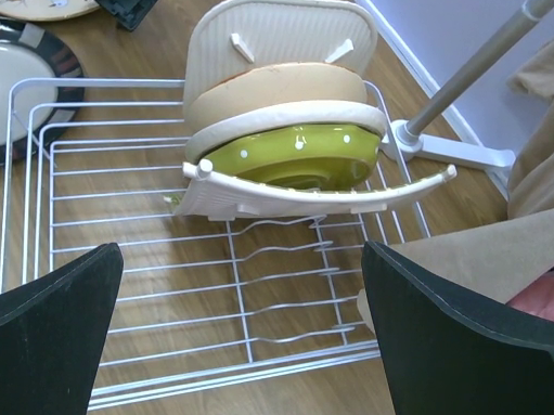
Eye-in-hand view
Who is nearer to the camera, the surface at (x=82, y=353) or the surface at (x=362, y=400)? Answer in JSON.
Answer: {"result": "surface at (x=82, y=353)"}
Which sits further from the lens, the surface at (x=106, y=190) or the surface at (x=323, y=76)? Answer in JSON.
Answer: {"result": "surface at (x=106, y=190)"}
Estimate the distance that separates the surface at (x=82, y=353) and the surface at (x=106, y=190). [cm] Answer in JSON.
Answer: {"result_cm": 40.7}
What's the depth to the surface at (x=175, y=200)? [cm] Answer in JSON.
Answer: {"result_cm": 50.0}
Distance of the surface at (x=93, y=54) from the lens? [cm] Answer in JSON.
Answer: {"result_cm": 56.7}
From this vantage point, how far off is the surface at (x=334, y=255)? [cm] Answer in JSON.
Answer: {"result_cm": 53.5}
